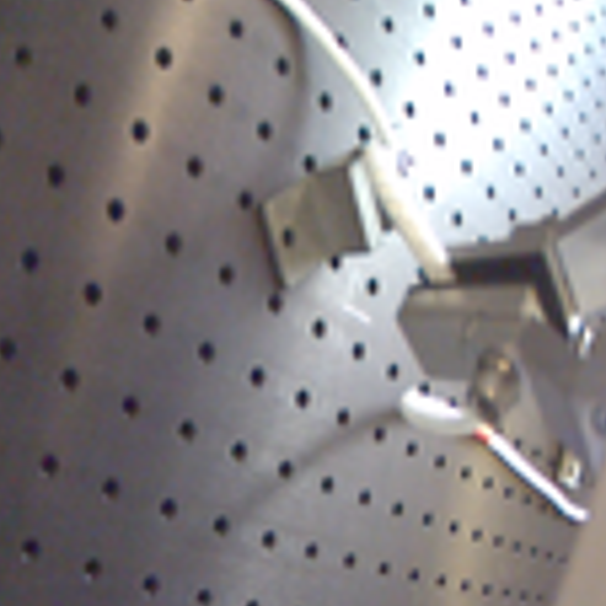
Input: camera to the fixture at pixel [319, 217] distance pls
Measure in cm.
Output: Depth: 24.0 centimeters.
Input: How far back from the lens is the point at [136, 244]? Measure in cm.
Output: About 20.4 centimeters.
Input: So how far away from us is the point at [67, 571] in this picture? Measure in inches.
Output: The depth is 7.4 inches.
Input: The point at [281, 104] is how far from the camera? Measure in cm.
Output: Looks like 23.8 centimeters.
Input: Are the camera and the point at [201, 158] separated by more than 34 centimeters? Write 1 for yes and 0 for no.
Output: 0
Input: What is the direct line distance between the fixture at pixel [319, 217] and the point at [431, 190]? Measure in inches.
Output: That's roughly 3.3 inches.
